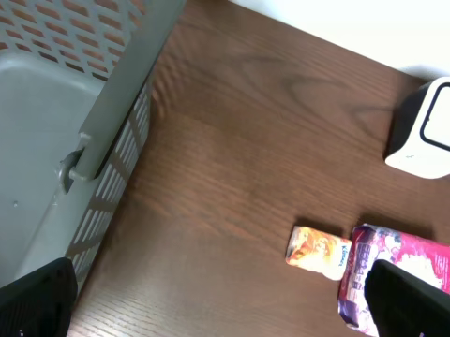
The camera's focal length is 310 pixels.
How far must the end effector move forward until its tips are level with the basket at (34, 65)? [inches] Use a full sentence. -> The forward distance from the fingertips along the gripper's axis to the basket at (34, 65) is 13.6 in.
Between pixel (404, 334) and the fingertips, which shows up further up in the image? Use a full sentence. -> In the image, the fingertips appear further up.
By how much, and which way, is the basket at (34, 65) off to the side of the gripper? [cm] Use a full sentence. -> Compared with the fingertips, the basket at (34, 65) sits off to the side by 24.2 cm left.
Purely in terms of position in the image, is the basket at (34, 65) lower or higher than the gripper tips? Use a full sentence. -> The basket at (34, 65) is higher in the image.
